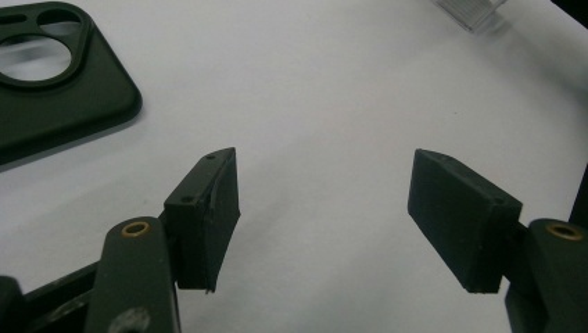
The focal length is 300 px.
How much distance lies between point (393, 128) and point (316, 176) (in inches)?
2.98

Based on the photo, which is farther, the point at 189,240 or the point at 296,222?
the point at 296,222

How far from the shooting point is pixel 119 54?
6.65 inches

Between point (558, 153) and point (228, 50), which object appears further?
point (558, 153)

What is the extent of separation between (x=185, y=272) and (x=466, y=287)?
0.233 ft

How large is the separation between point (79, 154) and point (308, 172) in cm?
11.3

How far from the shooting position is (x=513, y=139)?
252 millimetres

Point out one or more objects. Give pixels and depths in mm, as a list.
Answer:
- case (56, 90): 137 mm

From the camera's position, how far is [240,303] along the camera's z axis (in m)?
0.132

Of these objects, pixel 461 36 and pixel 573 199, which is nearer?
pixel 573 199

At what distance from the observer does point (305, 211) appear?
0.531 feet

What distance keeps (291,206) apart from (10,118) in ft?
0.427

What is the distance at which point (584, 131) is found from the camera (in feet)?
0.965

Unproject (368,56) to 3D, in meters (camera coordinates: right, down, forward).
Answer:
(0.059, -0.089, 0.241)

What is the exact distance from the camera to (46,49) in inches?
6.15

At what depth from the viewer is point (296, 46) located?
21.9 centimetres

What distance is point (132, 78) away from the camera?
165 millimetres

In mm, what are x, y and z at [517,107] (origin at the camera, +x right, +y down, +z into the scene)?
(207, -55, 276)
